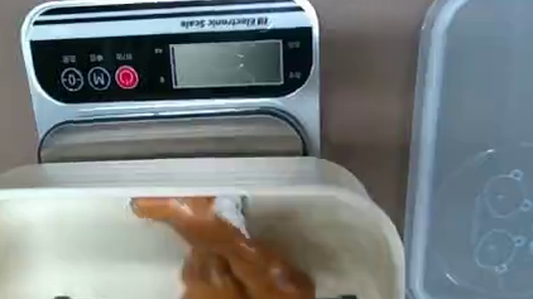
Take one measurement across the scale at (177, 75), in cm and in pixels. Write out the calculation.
Actual size ≈ 14.6 cm
Opposite edges: (28, 78), (318, 70)
Apparent size = sqrt((318 - 28)^2 + (78 - 70)^2) = 290 px
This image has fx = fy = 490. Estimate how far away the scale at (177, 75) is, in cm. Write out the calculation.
Depth = focal length * actual size / apparent size = 490 * 14.6 / 290 = 24.7 cm
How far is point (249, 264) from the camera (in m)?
0.224
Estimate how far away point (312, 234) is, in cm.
22.5
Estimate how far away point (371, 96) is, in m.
0.252
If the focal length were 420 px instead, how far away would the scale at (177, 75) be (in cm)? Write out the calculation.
Depth = focal length * actual size / apparent size = 420 * 14.6 / 290 = 21.1 cm
